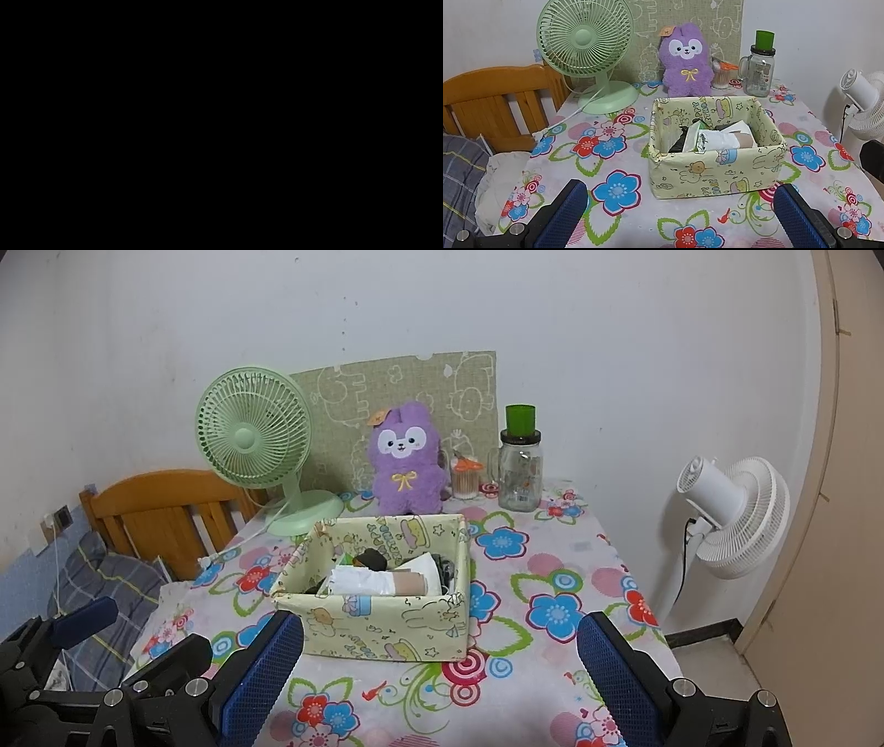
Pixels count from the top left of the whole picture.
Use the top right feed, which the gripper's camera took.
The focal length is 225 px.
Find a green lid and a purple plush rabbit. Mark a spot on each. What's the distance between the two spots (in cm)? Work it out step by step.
Green lid: pixel (764, 40), depth ≈ 54.4 cm
Purple plush rabbit: pixel (685, 61), depth ≈ 57.7 cm
Difference across the image ≈ 22.1 cm
Depth difference = 57.7 - 54.4 = 3.3 cm
Total distance = √(difference across the image² + depth difference²) = √(22.1² + 3.3²) = 22.3 cm
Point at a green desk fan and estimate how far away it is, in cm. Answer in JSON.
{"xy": [587, 46], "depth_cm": 42.0}
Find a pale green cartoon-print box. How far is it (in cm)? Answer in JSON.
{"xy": [715, 174], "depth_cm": 30.1}
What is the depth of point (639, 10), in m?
0.60
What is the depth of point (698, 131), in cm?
31.7
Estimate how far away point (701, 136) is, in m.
0.30
